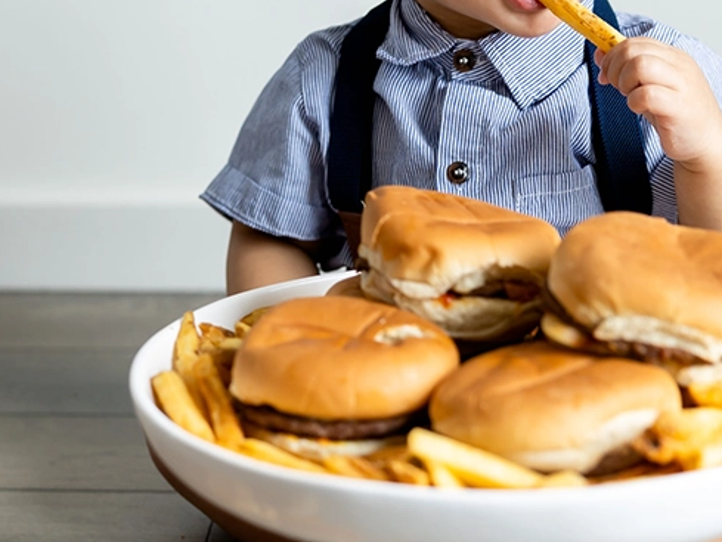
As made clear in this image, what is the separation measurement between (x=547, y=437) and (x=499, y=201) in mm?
546

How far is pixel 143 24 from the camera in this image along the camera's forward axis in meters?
1.82

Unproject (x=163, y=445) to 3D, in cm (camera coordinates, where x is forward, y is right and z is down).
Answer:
(68, -9, 8)

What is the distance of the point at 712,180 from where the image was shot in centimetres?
99

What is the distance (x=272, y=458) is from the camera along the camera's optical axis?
644 mm

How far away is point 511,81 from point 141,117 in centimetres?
83

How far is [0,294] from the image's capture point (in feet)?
6.21

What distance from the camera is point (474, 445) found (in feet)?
2.07

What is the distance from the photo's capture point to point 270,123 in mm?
1237

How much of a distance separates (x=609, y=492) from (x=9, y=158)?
4.65ft

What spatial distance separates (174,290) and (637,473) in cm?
130

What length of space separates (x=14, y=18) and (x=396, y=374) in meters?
1.31

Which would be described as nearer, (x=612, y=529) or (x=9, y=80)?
(x=612, y=529)

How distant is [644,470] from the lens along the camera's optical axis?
25.3 inches

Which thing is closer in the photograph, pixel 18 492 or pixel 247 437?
pixel 247 437

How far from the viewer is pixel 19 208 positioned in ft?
6.15

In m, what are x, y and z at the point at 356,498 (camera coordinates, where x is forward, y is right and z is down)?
(0.61, 0.00, 0.10)

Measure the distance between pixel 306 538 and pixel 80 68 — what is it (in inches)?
50.8

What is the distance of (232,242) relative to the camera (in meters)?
1.27

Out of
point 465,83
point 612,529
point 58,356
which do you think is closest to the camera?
point 612,529

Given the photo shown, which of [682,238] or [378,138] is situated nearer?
[682,238]

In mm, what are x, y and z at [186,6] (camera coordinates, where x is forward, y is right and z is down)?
(1810, -221, -335)

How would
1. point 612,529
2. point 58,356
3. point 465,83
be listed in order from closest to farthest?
point 612,529 → point 465,83 → point 58,356
